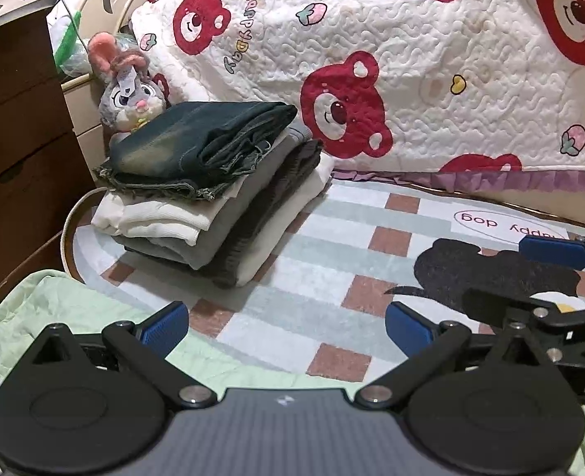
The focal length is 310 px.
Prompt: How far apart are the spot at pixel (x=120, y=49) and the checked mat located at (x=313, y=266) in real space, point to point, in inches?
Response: Just about 30.5 inches.

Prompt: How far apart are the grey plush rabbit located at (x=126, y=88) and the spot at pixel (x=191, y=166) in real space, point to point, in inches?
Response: Just about 21.5 inches.

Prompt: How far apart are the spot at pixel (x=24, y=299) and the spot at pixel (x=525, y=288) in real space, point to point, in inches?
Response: Just about 35.7 inches.

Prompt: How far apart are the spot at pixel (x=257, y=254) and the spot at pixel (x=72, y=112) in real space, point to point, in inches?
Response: Just about 27.6 inches.

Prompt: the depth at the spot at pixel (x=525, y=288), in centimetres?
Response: The depth is 38.4 centimetres.

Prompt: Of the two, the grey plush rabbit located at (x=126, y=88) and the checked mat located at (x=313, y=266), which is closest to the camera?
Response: The checked mat is closest.

